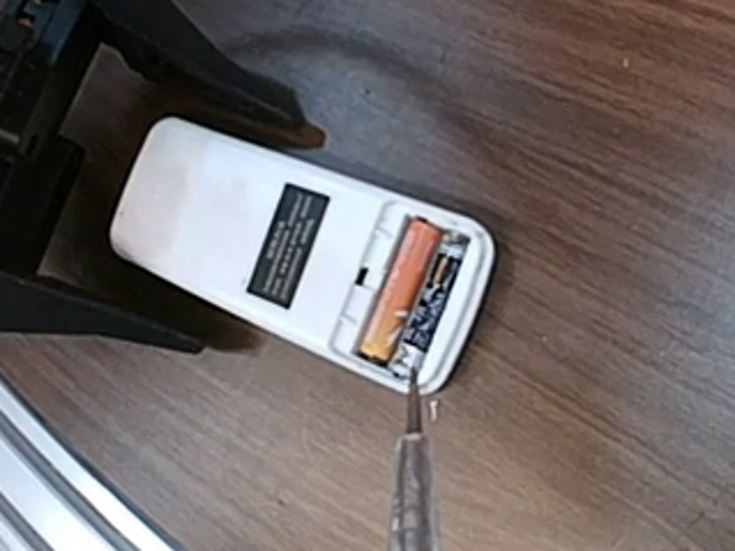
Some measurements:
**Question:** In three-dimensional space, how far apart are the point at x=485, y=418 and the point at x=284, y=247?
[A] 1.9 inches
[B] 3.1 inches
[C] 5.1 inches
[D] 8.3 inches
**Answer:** B

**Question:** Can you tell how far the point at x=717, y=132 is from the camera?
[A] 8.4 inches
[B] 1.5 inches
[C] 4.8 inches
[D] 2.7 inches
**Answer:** A

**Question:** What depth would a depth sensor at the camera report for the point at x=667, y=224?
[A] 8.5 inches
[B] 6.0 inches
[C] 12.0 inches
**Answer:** A

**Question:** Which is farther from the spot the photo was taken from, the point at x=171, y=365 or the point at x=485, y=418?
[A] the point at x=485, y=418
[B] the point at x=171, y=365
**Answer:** B

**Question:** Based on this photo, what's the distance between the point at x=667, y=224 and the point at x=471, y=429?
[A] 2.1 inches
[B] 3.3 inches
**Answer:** B

